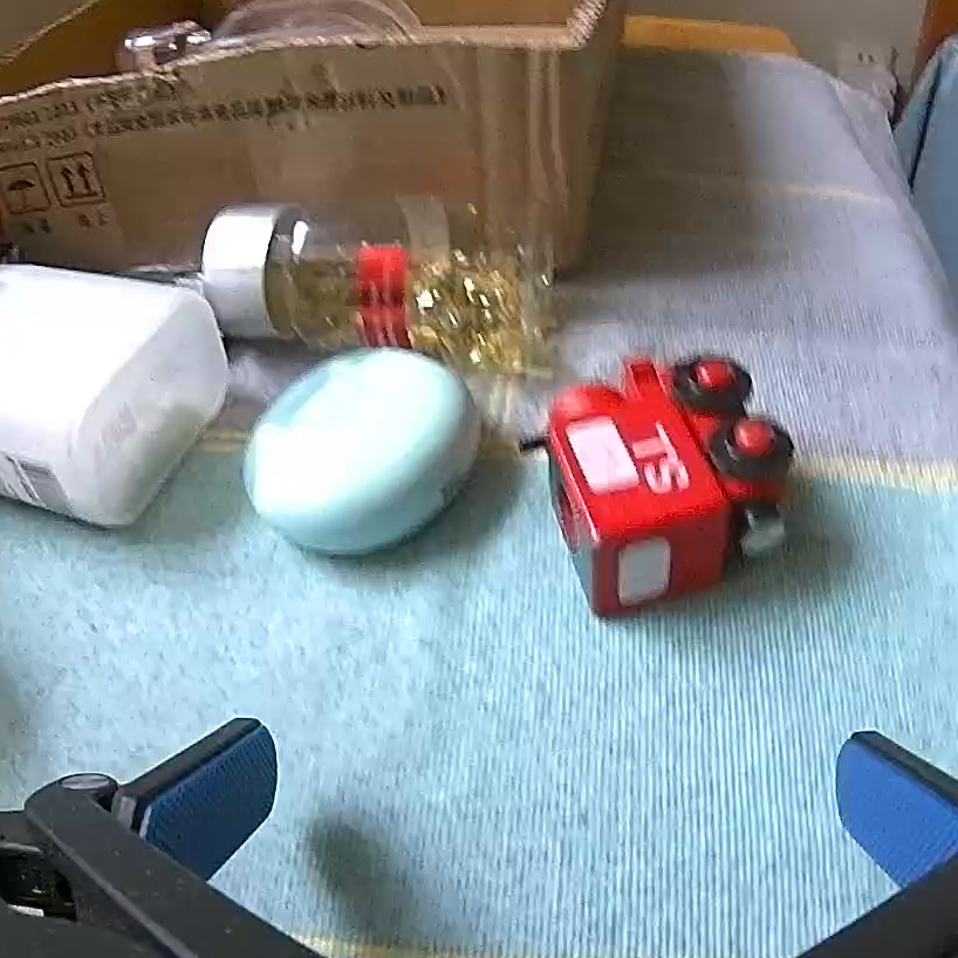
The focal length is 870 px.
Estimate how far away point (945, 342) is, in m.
0.253
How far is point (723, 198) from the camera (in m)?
0.307
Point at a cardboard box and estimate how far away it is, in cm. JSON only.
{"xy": [104, 168], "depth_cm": 23.2}
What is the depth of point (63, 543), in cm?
19.9
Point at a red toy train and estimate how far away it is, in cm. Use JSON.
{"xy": [670, 480], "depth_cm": 17.5}
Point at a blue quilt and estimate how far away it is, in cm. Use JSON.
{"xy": [514, 777], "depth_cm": 16.3}
